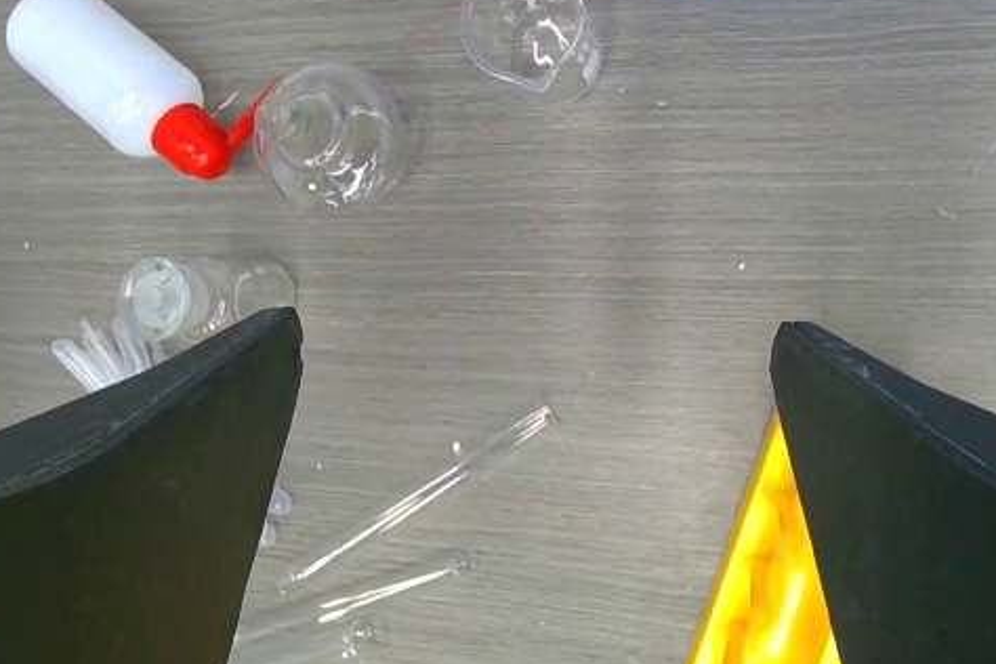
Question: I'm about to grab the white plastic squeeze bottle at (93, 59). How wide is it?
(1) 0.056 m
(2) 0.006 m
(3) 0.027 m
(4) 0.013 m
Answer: 1

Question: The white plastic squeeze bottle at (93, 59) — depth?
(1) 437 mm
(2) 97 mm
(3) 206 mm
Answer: 1

